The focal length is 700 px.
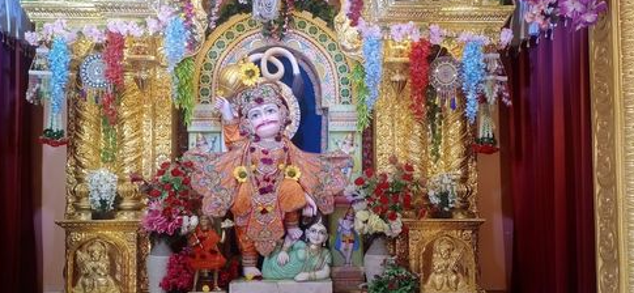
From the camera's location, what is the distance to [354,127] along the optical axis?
21.3 feet

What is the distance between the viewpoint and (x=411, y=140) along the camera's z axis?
20.7 ft

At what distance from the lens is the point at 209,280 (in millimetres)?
5987

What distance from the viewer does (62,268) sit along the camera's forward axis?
21.7ft

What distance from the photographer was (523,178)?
20.0 feet

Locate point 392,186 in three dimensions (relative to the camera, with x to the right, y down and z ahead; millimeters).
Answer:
(634, 333, 5808)

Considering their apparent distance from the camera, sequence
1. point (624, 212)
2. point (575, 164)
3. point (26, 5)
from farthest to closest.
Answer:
point (26, 5) > point (575, 164) > point (624, 212)

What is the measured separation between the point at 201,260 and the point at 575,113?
3.14 meters

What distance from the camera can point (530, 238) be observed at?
19.5 ft

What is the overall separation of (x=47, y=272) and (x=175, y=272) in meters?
1.65

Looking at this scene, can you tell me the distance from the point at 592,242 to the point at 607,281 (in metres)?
0.53

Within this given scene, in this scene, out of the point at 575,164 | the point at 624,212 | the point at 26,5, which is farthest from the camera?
the point at 26,5

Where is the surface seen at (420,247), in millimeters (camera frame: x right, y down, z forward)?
(878, 862, 5898)

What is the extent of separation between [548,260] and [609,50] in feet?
7.20

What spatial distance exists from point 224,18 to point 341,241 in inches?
92.2

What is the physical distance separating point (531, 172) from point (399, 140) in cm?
119

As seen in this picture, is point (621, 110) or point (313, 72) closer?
point (621, 110)

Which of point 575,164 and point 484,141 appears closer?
point 575,164

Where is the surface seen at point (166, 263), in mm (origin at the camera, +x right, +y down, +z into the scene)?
(-1256, 977, 5800)

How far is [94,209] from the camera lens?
580 cm

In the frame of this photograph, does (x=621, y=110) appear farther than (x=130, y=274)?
No

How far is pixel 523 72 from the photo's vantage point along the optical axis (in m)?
6.09

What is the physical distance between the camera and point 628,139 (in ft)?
12.0
